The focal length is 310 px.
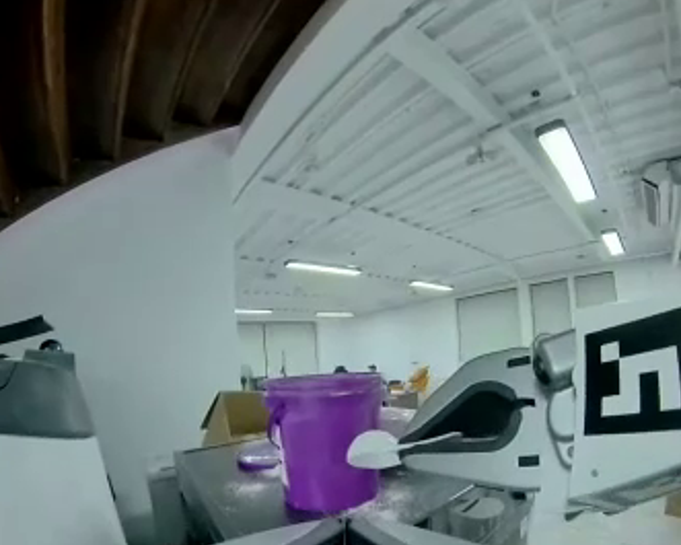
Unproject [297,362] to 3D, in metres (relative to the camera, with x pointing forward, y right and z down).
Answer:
(5.478, -0.800, 1.631)

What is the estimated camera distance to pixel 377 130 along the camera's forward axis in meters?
2.267

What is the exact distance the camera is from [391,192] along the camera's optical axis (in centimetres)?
308.9

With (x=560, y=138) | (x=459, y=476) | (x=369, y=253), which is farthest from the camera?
(x=369, y=253)

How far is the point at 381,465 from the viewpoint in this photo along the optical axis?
201 mm

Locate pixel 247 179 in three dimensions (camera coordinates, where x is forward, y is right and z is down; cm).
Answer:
(229.9, -66.5, -69.5)

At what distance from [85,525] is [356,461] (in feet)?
1.117

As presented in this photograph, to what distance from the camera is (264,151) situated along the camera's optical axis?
2.009 m

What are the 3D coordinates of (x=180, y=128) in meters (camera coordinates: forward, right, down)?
(1.630, -0.856, -0.829)

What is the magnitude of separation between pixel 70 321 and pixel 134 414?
1.797 feet

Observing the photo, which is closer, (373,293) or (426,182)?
(426,182)

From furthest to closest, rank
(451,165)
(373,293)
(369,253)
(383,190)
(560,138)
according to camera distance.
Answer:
(373,293)
(369,253)
(383,190)
(451,165)
(560,138)

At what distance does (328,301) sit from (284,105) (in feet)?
12.778

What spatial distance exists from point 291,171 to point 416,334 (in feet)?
12.880

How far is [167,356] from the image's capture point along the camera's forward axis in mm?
1462

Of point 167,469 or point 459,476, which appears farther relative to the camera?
point 167,469

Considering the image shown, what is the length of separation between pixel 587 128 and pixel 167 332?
308.6 cm

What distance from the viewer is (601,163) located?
237.6cm

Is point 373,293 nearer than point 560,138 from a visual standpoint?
No

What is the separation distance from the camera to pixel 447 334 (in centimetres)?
534.2

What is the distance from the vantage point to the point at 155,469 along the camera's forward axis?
0.856m

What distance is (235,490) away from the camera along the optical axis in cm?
36.9

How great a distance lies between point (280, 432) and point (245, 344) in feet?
16.496
